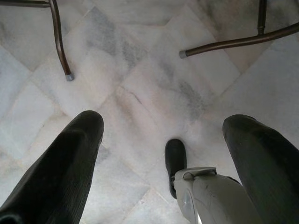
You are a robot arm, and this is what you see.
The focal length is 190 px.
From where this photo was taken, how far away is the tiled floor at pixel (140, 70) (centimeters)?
65.2
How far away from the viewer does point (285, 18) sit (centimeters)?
63.0
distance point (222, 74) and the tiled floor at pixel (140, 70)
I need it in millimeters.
275
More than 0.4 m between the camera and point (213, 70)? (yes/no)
Yes.
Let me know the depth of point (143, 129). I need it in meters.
0.641
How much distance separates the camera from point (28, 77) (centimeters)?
66.9
